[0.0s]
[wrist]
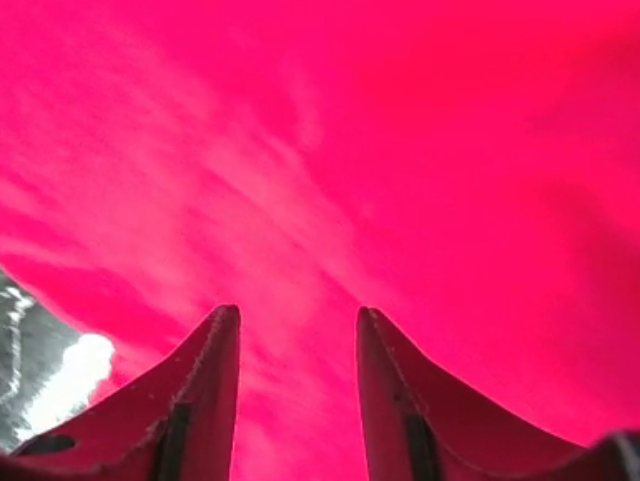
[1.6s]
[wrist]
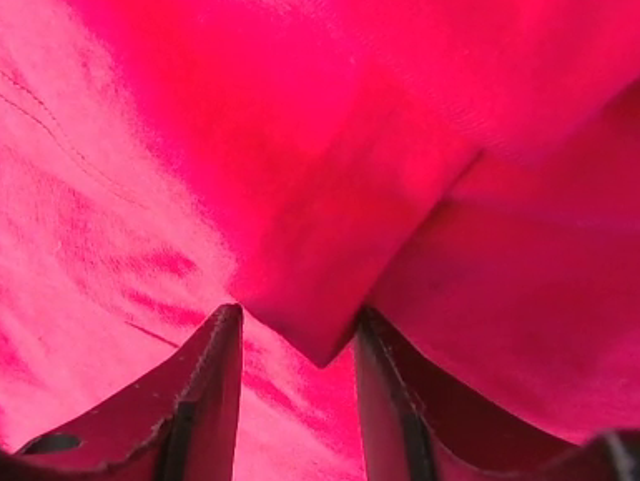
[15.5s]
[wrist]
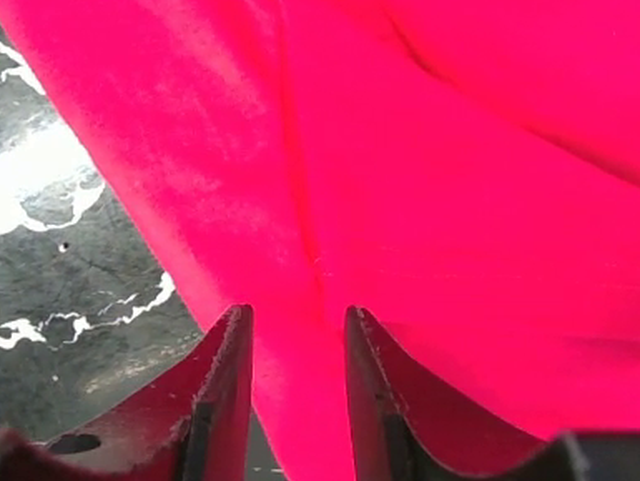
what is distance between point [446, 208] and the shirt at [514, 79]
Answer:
roughly 41 millimetres
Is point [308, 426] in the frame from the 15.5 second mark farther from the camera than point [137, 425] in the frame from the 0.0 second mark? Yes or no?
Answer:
yes
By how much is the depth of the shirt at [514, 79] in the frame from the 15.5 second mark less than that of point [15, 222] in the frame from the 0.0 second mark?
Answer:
34 millimetres
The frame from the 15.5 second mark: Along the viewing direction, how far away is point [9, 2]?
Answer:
roughly 163 millimetres
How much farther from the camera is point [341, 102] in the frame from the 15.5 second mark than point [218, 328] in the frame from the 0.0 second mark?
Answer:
48 millimetres
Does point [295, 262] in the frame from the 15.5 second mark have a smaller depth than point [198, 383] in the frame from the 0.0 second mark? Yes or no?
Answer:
no
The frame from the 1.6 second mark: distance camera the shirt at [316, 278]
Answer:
roughly 133 millimetres
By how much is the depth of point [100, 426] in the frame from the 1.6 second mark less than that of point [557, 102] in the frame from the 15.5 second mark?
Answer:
105 millimetres
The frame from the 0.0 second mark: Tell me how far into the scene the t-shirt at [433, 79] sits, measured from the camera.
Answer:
roughly 169 millimetres
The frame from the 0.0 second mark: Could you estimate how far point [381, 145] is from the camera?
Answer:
roughly 180 millimetres
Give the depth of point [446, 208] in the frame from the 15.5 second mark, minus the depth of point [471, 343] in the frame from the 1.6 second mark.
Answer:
51 millimetres
